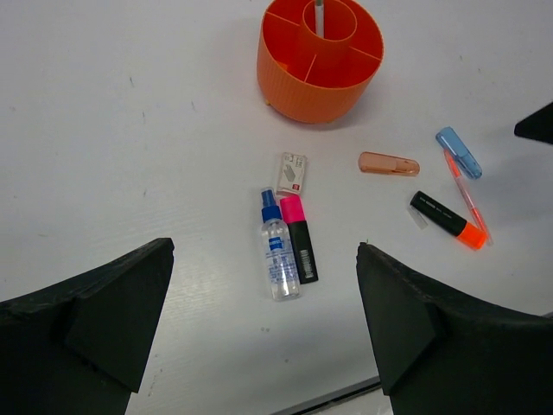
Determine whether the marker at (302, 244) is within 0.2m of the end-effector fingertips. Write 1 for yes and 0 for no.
0
